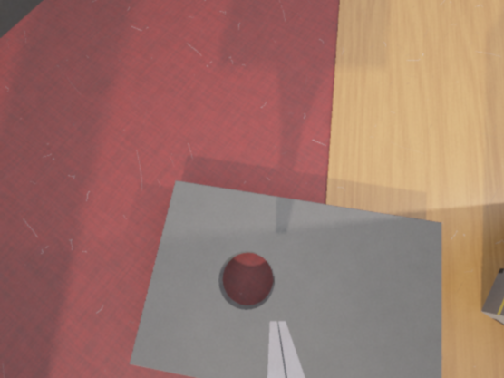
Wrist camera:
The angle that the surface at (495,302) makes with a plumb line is 0°.
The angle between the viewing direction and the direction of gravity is 16°.
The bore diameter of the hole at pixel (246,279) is 35 mm.
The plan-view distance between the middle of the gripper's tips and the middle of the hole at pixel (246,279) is 26 mm.
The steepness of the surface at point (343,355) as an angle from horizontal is 0°.
